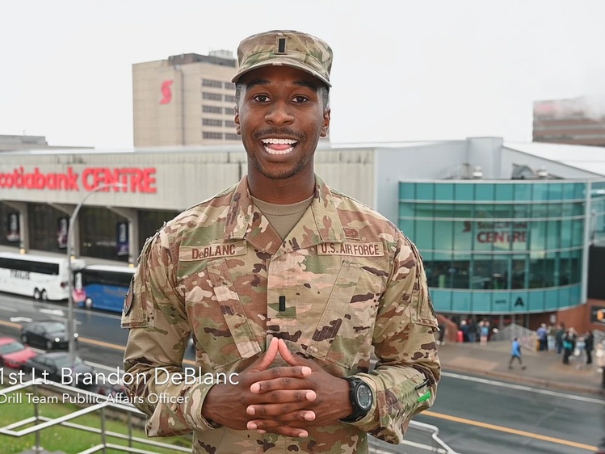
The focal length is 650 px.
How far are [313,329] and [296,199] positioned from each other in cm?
65

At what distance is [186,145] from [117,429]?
49.4 meters

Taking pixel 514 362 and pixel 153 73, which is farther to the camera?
pixel 153 73

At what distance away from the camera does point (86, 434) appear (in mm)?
11679

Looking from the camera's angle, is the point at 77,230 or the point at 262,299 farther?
the point at 77,230

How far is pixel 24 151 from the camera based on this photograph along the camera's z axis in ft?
144

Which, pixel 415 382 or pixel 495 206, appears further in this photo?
pixel 495 206

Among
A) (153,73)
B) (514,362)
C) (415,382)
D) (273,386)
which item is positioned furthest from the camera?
(153,73)

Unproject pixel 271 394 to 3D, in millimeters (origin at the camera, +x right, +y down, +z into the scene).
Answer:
(-126, 686, 2667)

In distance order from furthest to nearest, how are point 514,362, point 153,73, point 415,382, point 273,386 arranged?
point 153,73 → point 514,362 → point 415,382 → point 273,386

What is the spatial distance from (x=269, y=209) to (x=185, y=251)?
0.46 m

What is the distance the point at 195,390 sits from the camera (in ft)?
9.54

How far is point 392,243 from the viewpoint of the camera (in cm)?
327

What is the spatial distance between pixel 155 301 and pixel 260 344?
559 mm

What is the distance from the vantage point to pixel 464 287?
30857mm

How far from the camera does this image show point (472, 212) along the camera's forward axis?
99.3 ft

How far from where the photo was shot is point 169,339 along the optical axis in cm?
317

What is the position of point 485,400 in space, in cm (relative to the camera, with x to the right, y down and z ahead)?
(593, 564, 2146)

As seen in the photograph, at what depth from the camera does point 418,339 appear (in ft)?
10.7

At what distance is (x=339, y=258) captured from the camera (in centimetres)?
316

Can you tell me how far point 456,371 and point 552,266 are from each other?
9.65 metres

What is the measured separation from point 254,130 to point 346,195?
0.77m

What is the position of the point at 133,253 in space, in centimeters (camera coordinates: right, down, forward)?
(-1048, 163, 4015)
